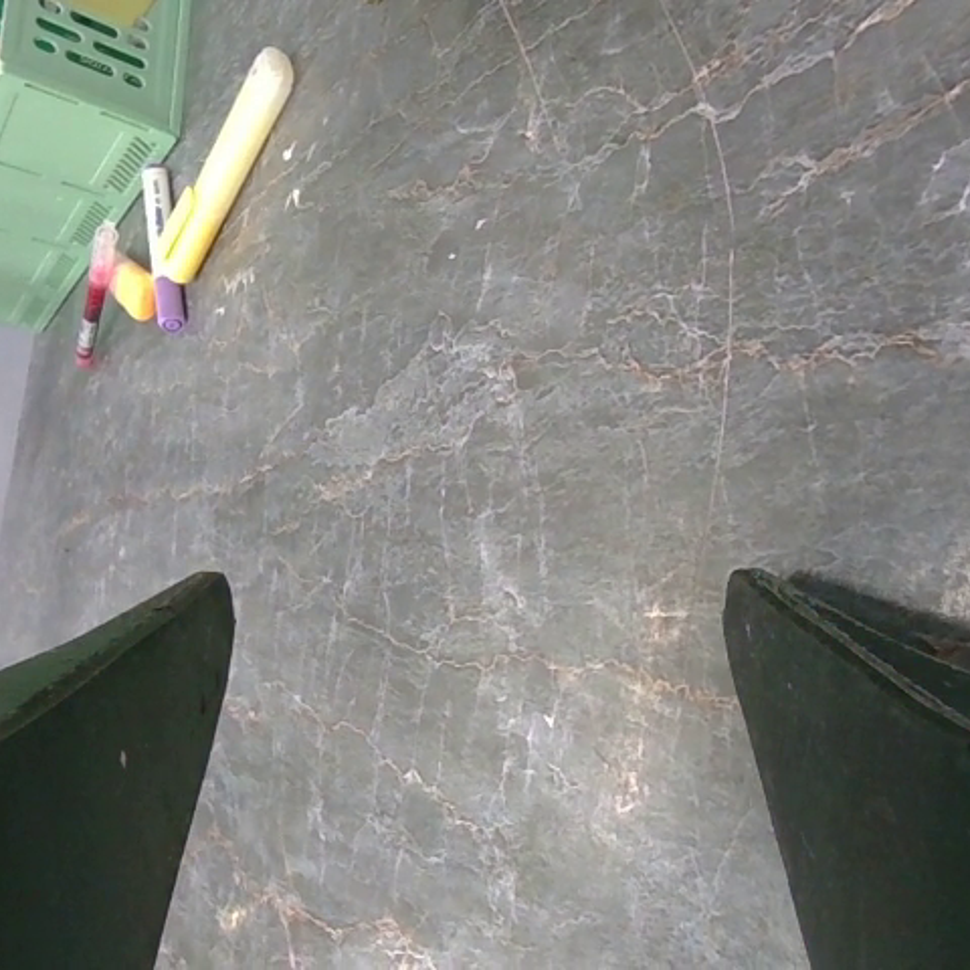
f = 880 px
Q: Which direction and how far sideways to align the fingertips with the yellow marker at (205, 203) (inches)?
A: Left: 4.9 in
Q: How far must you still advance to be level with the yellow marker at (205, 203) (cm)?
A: 26.0 cm
